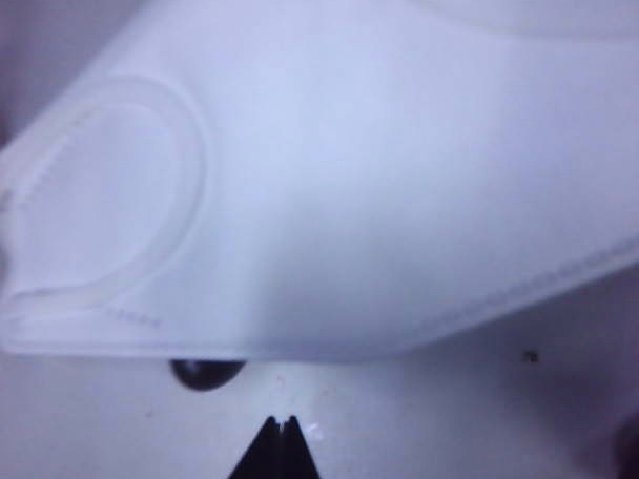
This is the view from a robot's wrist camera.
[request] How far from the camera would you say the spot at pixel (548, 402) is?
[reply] The distance from the camera to the spot at pixel (548, 402) is 11.3 cm.
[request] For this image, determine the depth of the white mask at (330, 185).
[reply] The camera's distance to the white mask at (330, 185) comes out to 11.7 cm.
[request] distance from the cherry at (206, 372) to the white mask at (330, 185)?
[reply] From the cherry at (206, 372) to the white mask at (330, 185) it is 5.3 cm.
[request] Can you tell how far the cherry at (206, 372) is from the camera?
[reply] The cherry at (206, 372) is at a depth of 11.1 cm.
